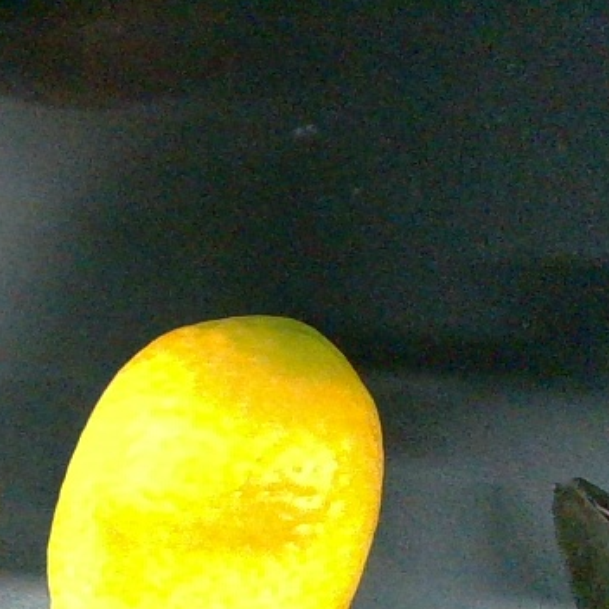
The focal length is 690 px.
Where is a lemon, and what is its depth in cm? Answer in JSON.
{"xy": [217, 532], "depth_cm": 10.2}
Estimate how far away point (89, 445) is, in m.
0.116
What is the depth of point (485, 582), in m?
0.143
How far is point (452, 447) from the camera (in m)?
0.146
